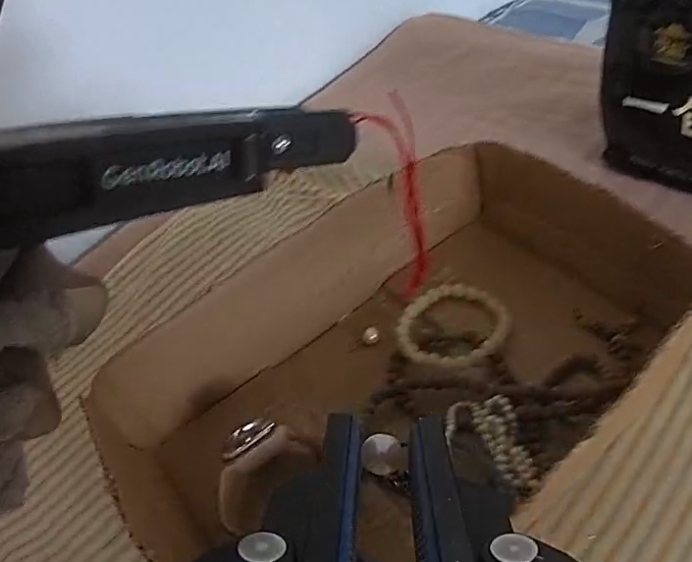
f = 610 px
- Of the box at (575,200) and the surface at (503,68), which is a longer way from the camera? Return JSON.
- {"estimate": "surface at (503,68)"}
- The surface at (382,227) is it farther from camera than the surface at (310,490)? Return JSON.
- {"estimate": true}
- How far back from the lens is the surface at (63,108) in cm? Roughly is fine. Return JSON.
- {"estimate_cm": 43}
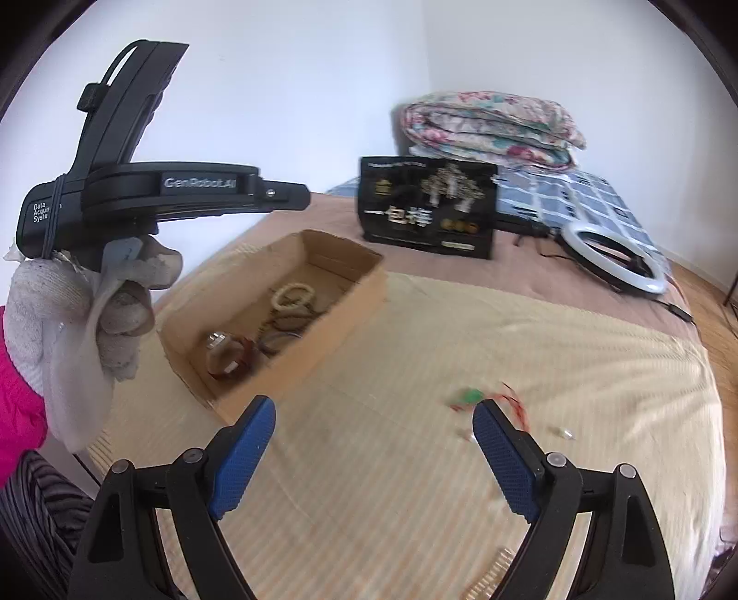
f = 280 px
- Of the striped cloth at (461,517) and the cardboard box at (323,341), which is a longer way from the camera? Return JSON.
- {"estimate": "cardboard box"}
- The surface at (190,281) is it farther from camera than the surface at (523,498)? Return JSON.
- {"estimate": true}
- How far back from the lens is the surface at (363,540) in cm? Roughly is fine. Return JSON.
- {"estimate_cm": 17}
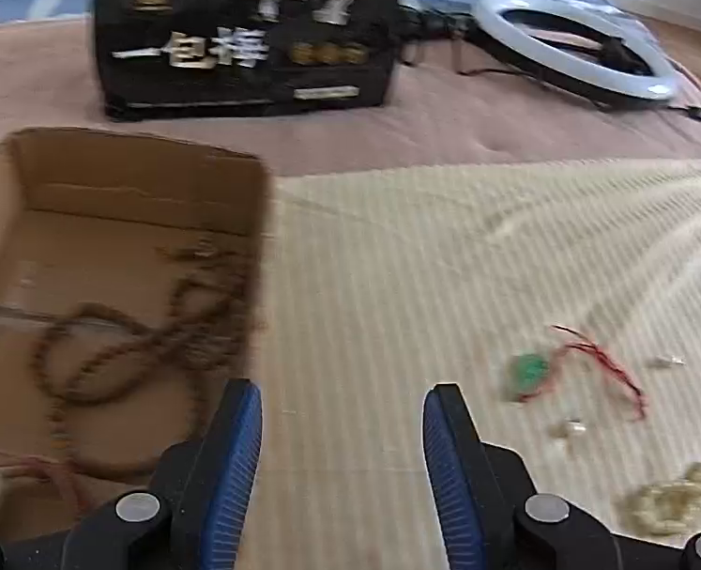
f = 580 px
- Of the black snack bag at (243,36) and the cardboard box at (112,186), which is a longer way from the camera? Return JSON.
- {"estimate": "black snack bag"}
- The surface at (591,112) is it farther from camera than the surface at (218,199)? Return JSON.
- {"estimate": true}
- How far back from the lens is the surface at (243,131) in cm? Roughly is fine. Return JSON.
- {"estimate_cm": 42}
